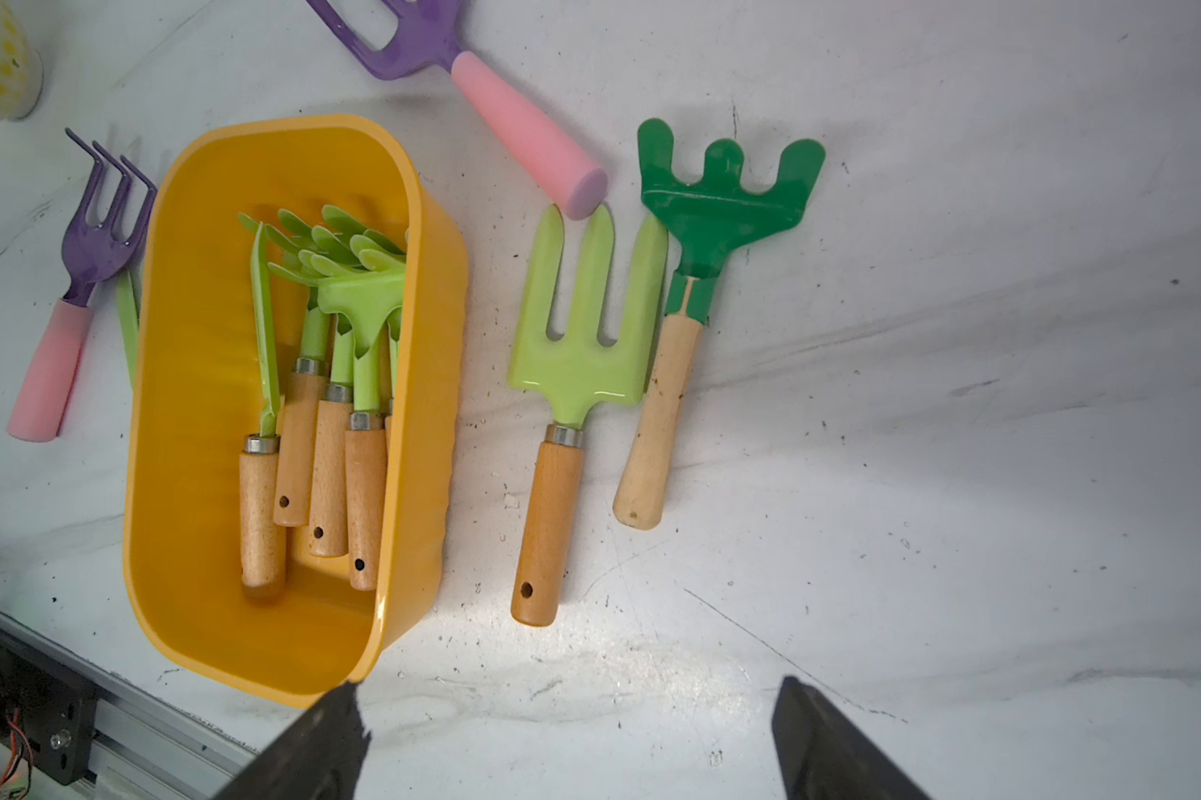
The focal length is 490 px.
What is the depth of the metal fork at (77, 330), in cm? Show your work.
True size ≈ 19.5 cm
Edge pixels: (58, 430), (112, 156)
Size in the image = √((112 - 58)² + (430 - 156)²) = 279 px
Depth = focal length × true size / size in the image = 490 × 19.5 / 279 = 34.2 cm
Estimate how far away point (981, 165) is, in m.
0.193
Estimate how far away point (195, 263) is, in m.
0.258
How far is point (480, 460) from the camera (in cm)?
26.1
